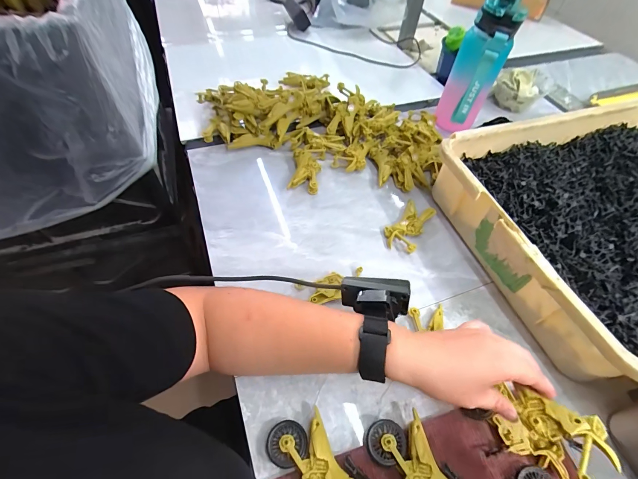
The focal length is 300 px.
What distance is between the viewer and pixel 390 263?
427 millimetres

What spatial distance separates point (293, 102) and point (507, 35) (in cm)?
34.8

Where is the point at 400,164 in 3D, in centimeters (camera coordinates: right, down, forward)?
(13.6, -12.5, 50.7)

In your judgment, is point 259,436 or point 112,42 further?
point 112,42

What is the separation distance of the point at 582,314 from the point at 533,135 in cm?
32.6

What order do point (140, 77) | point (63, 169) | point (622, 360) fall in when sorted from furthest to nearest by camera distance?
point (140, 77) → point (63, 169) → point (622, 360)

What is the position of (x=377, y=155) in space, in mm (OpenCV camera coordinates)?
(102, -146, 532)

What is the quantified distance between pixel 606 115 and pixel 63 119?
823 mm

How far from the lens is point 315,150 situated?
53.7 cm

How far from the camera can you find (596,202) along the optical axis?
437mm

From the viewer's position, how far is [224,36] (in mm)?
897

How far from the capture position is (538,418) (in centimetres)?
25.7

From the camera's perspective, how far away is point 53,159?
1.366 ft

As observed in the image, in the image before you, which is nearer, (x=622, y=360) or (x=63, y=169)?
(x=622, y=360)

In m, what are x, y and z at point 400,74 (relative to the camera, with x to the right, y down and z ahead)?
(0.213, -0.430, 0.799)

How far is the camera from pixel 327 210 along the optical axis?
48.1 cm

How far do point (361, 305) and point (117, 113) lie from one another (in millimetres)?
392

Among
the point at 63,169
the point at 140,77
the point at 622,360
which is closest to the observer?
the point at 622,360

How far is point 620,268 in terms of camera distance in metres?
0.38

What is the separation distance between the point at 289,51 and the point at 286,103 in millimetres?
442

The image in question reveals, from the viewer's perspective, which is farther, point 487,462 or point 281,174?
point 281,174

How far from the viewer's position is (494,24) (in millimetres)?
465

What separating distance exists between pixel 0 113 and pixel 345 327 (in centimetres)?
45.1
